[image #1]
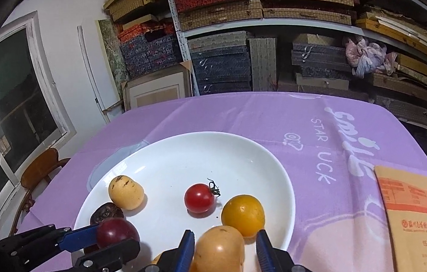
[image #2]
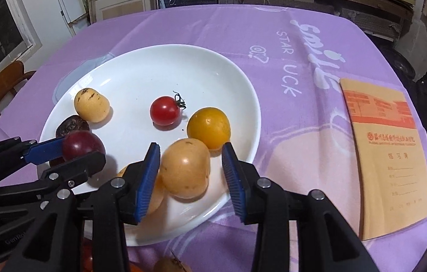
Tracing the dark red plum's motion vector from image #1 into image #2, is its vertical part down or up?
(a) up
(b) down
(a)
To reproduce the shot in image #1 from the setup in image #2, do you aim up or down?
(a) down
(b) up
(b)
